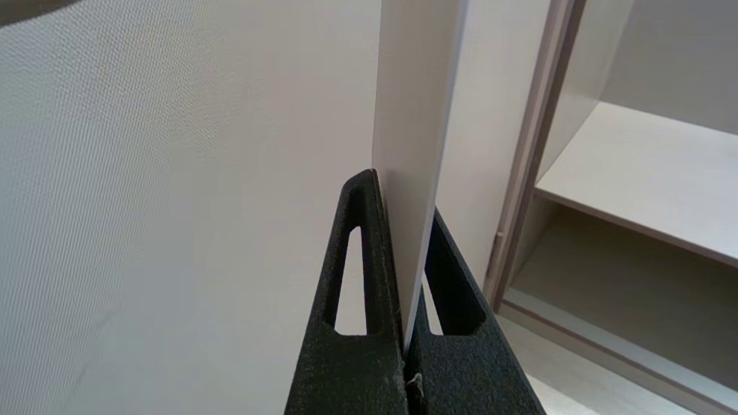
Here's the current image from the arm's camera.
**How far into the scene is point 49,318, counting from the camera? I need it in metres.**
Around 0.207 meters.

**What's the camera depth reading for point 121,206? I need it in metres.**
It's about 0.219 meters away.

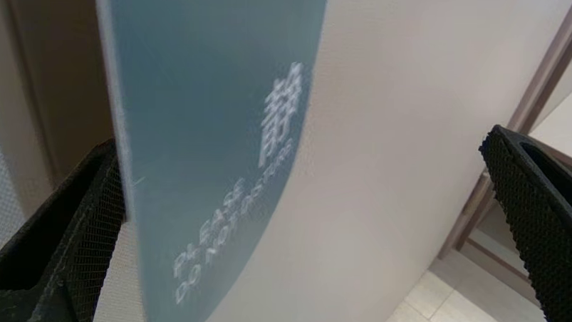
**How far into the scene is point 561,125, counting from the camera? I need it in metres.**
Around 0.974 meters.

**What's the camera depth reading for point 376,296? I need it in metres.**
It's about 0.781 meters away.

